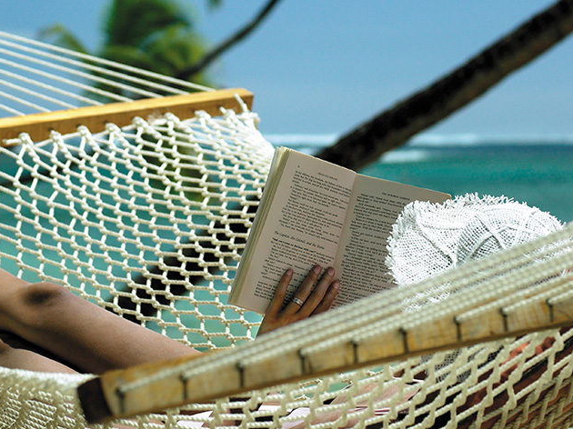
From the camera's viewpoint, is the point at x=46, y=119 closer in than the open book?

no

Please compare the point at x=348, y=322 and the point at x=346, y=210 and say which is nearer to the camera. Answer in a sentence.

The closer one is the point at x=348, y=322.

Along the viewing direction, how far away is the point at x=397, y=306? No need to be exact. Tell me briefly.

28 inches or so.

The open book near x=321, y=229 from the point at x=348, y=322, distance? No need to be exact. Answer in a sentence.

I'd say 15 inches.

